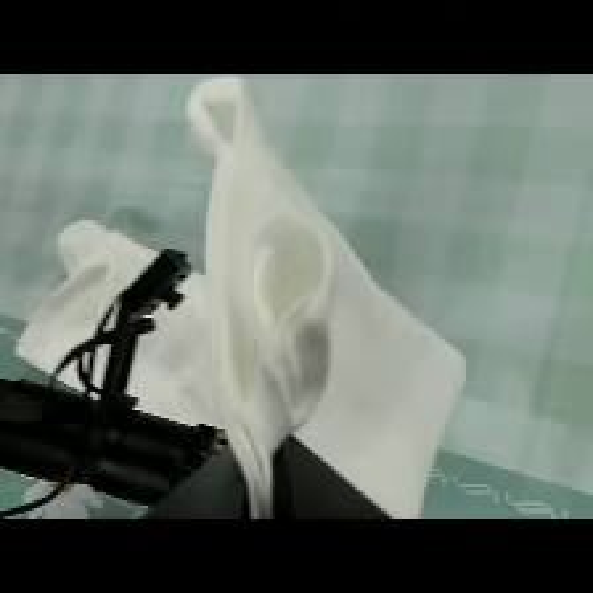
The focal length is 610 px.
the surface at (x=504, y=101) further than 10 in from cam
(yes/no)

yes

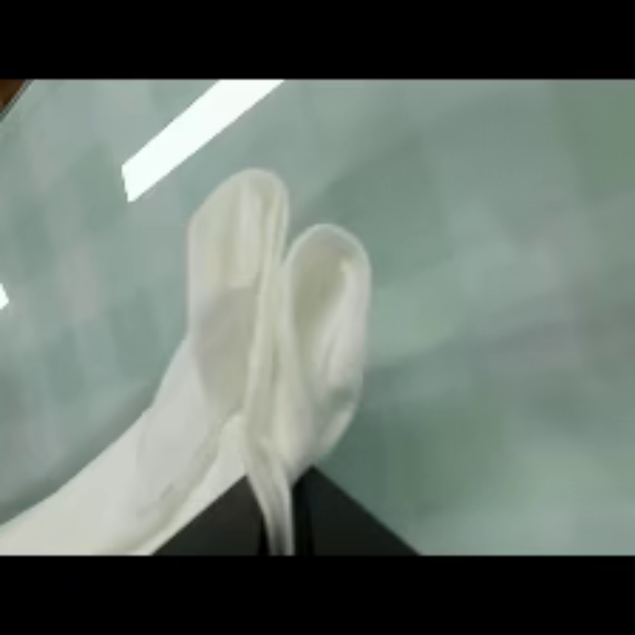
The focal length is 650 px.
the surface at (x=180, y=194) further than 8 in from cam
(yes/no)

yes

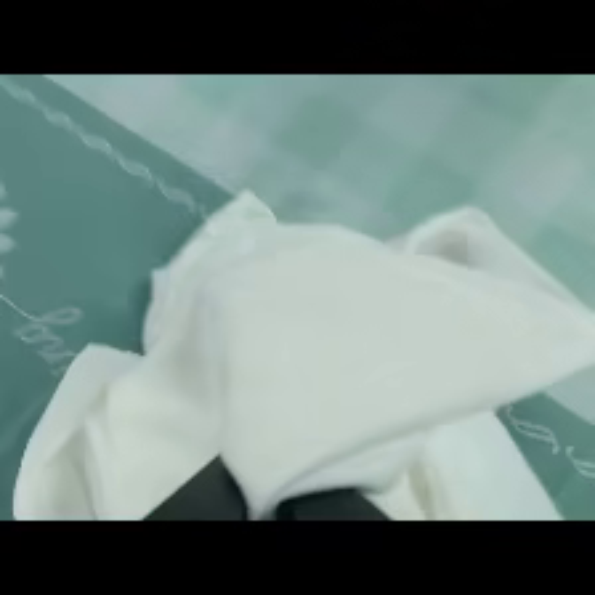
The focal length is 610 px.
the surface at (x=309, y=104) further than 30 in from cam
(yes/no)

no

